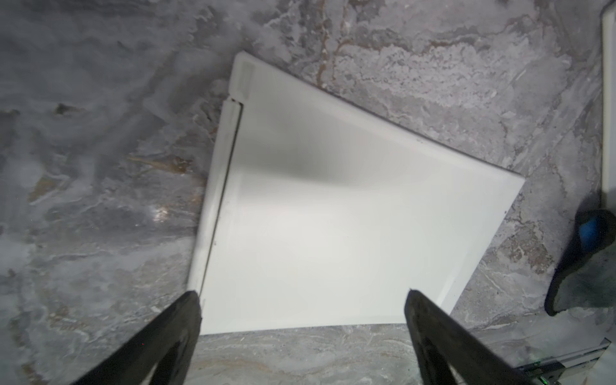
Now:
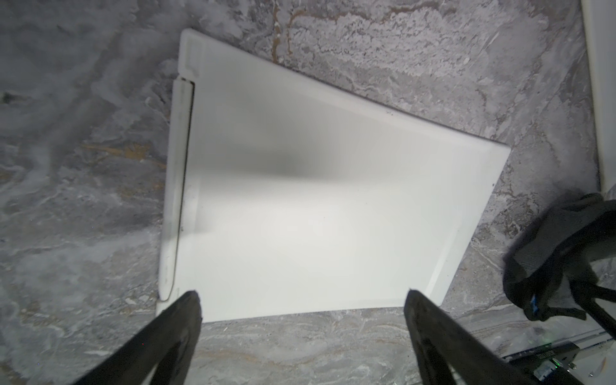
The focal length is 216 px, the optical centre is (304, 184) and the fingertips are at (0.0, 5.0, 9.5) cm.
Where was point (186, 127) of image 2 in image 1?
[231, 146]
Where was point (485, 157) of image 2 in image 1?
[501, 186]
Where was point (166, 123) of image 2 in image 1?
[209, 140]
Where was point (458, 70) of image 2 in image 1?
[485, 102]
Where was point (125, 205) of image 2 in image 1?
[162, 217]
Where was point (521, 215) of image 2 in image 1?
[526, 241]
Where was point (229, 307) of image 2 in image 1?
[247, 317]
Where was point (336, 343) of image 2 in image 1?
[343, 356]
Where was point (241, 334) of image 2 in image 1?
[256, 344]
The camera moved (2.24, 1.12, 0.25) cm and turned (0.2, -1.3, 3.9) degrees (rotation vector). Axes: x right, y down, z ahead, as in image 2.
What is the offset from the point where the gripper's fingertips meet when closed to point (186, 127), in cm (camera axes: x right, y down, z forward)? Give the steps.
In image 1: (231, 146)
Lens distortion: small
Corrected for the turn = (231, 146) rotated by (-0.2, 1.3, -3.9) degrees = (234, 152)
Parallax in x = 234 - 186 = 48 px
Pixels from centre = 234 - 304 = -70 px
Depth = (focal length * move right - pixels from centre * move ahead) / parallax = (216 * 2.24 - (-70) * 0.25) / 48 = (483.84 - (-17.5)) / 48 = 501.34 / 48 = 10.4 cm
Right of the camera ~ -5.6 cm
Down from the camera ~ -2.6 cm
From the fingertips = (right, down, depth) - fingertips = (-5.6, -2.6, 10.4) - (0.0, 5.0, 9.5) = (-5.6, -7.6, 0.9) cm
Between the fingers? no
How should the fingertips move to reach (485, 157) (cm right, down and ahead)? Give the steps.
In image 1: (501, 186)
Lens distortion: small
Corrected for the turn = (501, 186) rotated by (-0.2, 1.3, -3.9) degrees = (510, 173)
Parallax in x = 510 - 485 = 25 px
Pixels from centre = 510 - 304 = 206 px
Depth = (focal length * move right - pixels from centre * move ahead) / parallax = (216 * 2.24 - 206 * 0.25) / 25 = (483.84 - 51.5) / 25 = 432.34 / 25 = 17.3 cm
Right of the camera ~ 14.5 cm
Down from the camera ~ -2.0 cm
From the fingertips = (right, down, depth) - fingertips = (14.5, -2.0, 17.3) - (0.0, 5.0, 9.5) = (14.5, -7.0, 7.8) cm
Between the fingers? no
